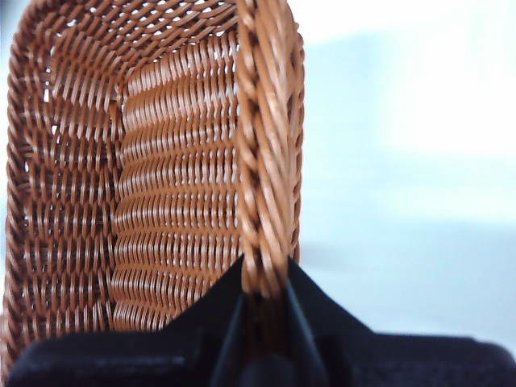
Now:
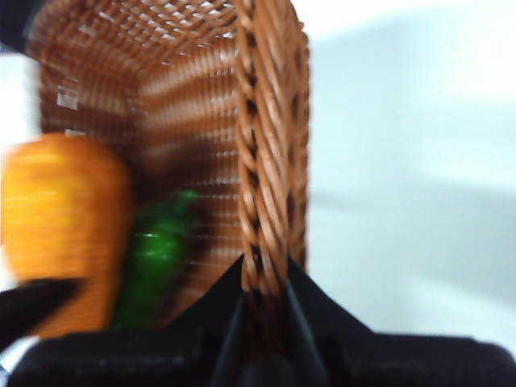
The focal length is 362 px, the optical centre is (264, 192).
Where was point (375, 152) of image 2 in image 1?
hidden
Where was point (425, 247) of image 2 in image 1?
hidden
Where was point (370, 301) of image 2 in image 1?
hidden
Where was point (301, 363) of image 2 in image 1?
on the gripper
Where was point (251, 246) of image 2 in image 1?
moved
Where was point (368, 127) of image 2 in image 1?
hidden
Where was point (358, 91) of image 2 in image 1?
hidden
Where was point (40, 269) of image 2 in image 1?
out of view
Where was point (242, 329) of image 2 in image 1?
on the gripper
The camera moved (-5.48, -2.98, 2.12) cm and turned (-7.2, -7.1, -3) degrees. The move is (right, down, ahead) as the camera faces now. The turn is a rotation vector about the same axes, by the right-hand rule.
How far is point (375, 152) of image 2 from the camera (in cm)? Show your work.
Same point in image 1: hidden, so can't triangulate
Estimated depth ≈ 28.2 cm
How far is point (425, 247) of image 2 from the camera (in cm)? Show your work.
Same point in image 1: hidden, so can't triangulate
Estimated depth ≈ 25.0 cm
